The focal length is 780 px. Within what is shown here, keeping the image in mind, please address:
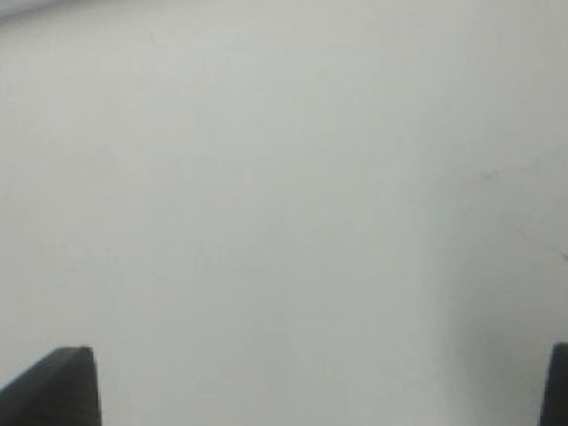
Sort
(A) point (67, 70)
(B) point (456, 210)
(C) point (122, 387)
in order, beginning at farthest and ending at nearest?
(A) point (67, 70), (C) point (122, 387), (B) point (456, 210)

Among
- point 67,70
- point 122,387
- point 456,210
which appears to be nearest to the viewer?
point 456,210

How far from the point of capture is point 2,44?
318 millimetres

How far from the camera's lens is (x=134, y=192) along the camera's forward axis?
276 mm

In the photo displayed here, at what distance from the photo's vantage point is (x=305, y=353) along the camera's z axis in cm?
23.6

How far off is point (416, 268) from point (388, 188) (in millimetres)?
26

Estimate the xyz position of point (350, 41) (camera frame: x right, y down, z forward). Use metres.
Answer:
(0.022, -0.055, 0.249)

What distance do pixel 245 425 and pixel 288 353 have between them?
0.026m

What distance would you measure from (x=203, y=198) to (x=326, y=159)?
4.6 cm

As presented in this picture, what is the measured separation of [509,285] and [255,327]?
0.080 metres

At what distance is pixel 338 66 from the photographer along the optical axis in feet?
0.817

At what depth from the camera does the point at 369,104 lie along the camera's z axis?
242 mm

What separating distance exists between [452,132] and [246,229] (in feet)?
0.239

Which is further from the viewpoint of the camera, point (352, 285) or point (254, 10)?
point (254, 10)

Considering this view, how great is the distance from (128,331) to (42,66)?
0.370 ft

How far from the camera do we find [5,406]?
0.097m

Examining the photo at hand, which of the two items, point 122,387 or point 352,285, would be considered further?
point 122,387

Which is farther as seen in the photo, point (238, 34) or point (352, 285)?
point (238, 34)

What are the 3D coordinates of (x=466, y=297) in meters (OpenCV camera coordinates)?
(0.051, 0.024, 0.217)

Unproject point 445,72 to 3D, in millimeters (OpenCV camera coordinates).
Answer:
(49, -42, 232)

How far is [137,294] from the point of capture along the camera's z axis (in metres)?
0.268

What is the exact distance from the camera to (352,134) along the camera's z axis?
242 millimetres

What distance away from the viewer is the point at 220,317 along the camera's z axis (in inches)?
9.91
